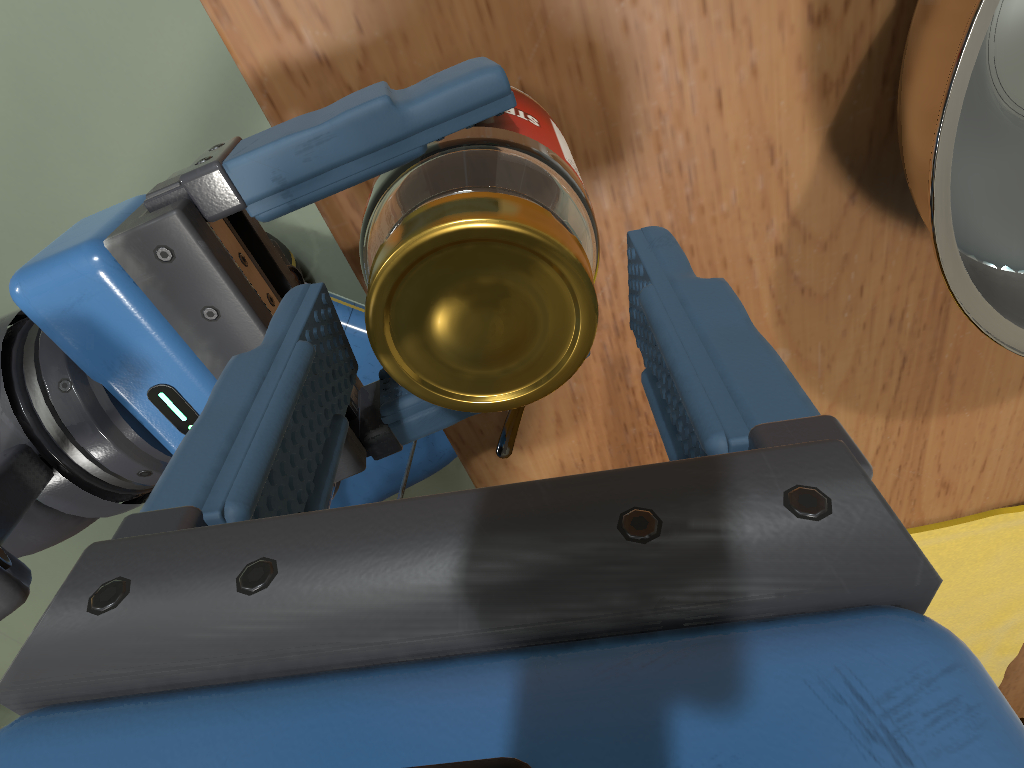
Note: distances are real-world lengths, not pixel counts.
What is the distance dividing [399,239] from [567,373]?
2.22 inches

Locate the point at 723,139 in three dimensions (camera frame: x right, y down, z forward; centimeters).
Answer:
(8.2, -9.5, 22.1)

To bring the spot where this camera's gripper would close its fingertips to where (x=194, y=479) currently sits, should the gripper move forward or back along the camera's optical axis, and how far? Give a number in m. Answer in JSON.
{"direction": "back", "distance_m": 0.059}

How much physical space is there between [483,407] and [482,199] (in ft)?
0.188

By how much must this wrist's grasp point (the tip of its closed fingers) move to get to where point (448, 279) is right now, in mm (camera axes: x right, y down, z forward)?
(-7, -3, -16)

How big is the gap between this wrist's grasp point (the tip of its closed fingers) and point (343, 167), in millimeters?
49

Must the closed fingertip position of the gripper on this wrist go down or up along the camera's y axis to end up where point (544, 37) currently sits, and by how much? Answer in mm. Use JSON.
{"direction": "up", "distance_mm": 99}

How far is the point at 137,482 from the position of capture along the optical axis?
0.169 m

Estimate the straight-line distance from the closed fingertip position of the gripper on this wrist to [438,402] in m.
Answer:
0.031

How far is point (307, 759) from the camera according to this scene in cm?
4.8

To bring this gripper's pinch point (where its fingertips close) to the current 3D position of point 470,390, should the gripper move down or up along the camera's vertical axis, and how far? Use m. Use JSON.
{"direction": "down", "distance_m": 0.023}

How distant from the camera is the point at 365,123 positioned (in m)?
0.140

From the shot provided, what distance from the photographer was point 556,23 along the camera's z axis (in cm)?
19.5

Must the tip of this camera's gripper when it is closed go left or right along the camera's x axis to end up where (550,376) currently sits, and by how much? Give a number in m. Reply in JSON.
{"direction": "right", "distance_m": 0.018}

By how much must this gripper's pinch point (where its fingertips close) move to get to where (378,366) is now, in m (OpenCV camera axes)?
(-0.211, -0.007, 0.781)

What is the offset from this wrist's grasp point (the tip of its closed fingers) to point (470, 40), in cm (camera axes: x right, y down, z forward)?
(-0.7, -9.8, 4.6)

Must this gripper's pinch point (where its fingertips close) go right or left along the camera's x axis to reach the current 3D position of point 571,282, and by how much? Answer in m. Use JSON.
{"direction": "right", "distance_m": 0.022}

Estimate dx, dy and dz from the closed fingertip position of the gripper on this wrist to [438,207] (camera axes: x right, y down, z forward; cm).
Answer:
(-0.9, -2.0, -1.9)

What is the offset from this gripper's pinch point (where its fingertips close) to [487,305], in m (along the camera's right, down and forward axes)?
(0.002, 0.002, -0.012)

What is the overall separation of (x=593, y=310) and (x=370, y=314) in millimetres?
55
